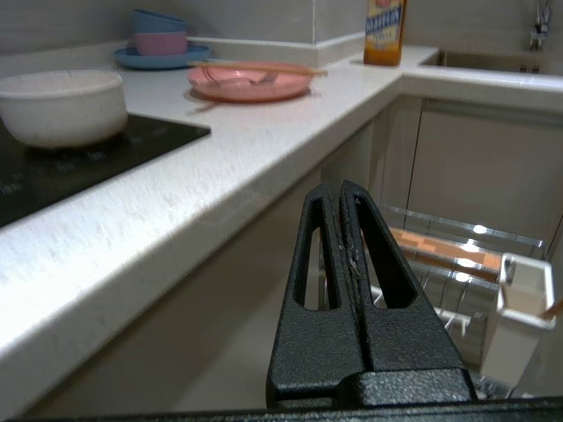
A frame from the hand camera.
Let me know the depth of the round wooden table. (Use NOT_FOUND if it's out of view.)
NOT_FOUND

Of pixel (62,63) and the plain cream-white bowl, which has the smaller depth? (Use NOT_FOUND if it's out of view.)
the plain cream-white bowl

